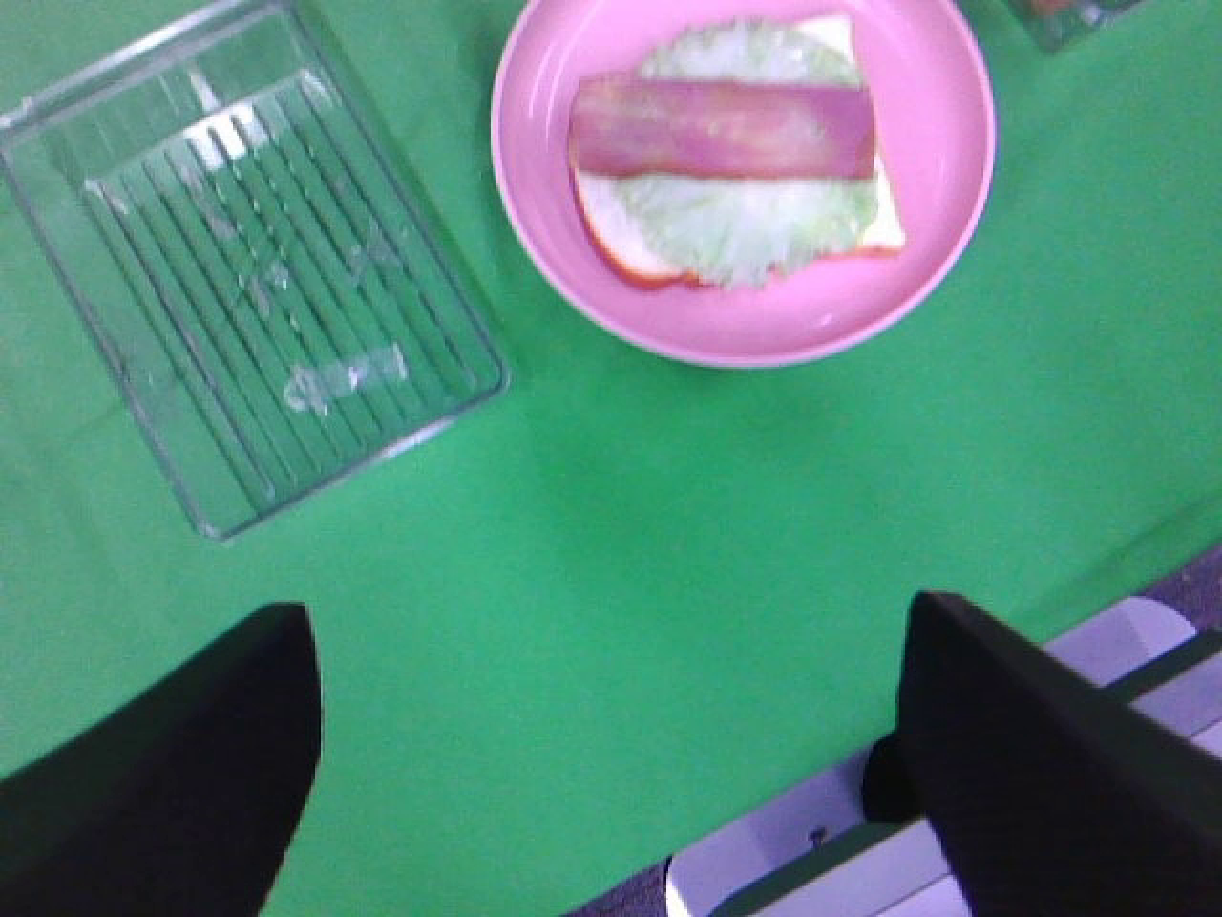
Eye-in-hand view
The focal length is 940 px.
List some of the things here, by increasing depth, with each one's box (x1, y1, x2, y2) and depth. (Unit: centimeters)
bread slice: [571, 15, 907, 287]; 39.5 cm
pink plate: [491, 0, 995, 367]; 40.9 cm
clear plastic tray: [0, 0, 506, 537]; 41.2 cm

